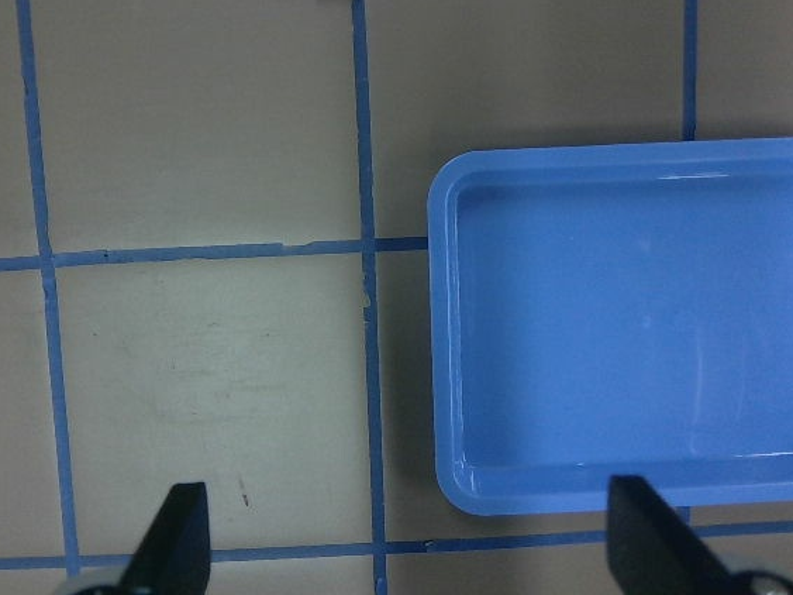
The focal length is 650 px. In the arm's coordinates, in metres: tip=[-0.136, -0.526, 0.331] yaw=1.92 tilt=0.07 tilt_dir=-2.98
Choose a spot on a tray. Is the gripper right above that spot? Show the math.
Tray: at (616, 284)
Spot straight below the gripper: (366, 313)
Offset right in the picture: about 0.189 m
Offset up in the picture: about 0.019 m
Picture right, in the arm's axes = (cos(yaw), sin(yaw)) = (cos(1.92), sin(1.92)) = (-0.342, 0.940)
Picture up, in the arm's axes = (-sin(yaw), cos(yaw)) = (-0.940, -0.342)
Move = offset right * picture right + offset up * picture up = 0.189 * (-0.342, 0.940) + 0.019 * (-0.940, -0.342) = (-0.082, 0.171) m
Goal = tip + move = (-0.136, -0.526) + (-0.082, 0.171) = (-0.218, -0.355) m
Distance to move = sqrt((-0.082)^2 + 0.171^2) = 0.190 m
Lined up (within 0.02 m)? 0.190 >= 0.02, so no
